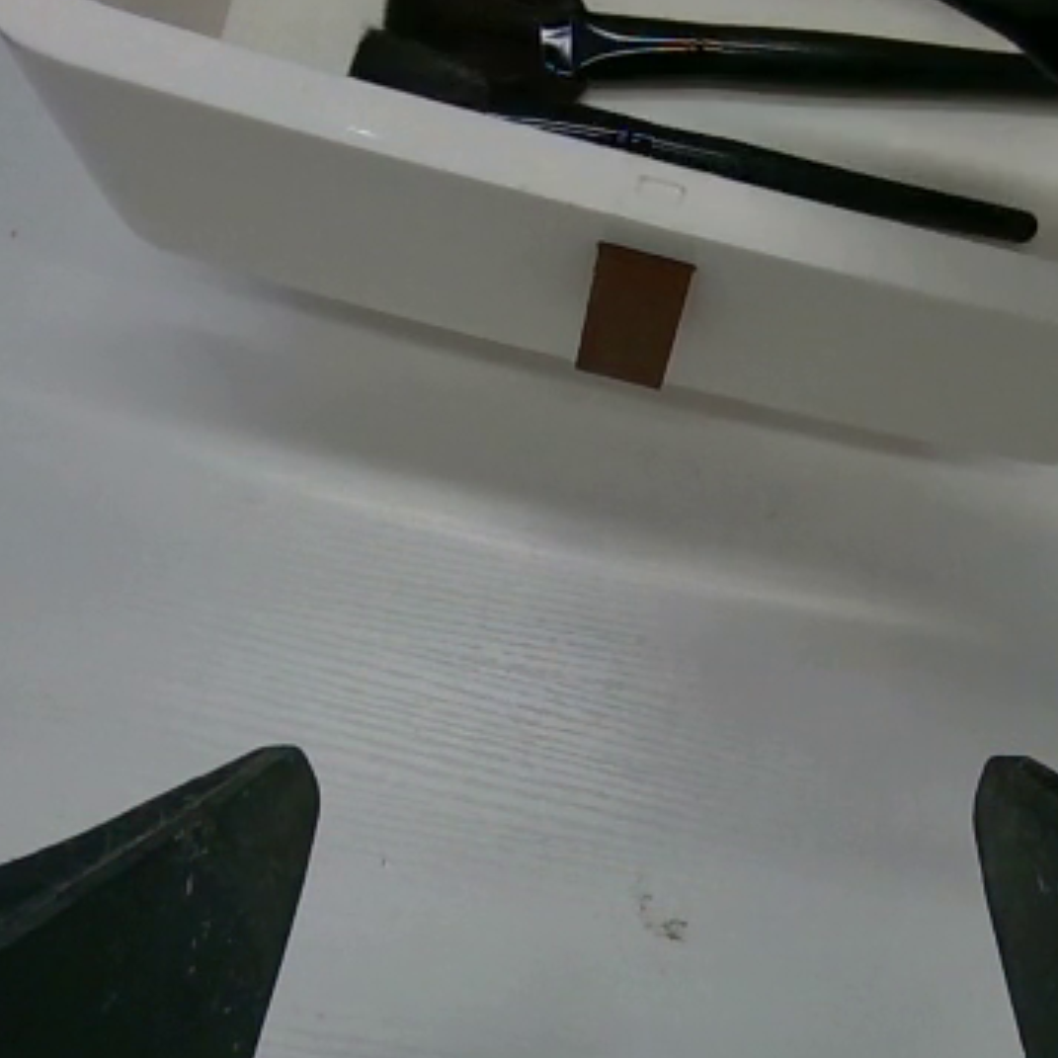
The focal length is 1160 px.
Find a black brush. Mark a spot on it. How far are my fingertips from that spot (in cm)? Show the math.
Where the fingertips would meet: pixel (646, 773), depth ≈ 14.9 cm
Black brush: pixel (392, 60), depth ≈ 27.8 cm
Ahead = object depth - fingertip depth = 27.8 - 14.9 = 12.9 cm
Right of the fingertips ≈ -6.6 cm
Down from the fingertips ≈ -15.7 cm
Distance = √(ahead² + right² + down²) = √(12.9² + (-6.6)² + (-15.7)²) = 21.4 cm
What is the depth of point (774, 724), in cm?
35.2
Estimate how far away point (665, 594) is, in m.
0.35
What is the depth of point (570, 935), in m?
0.33
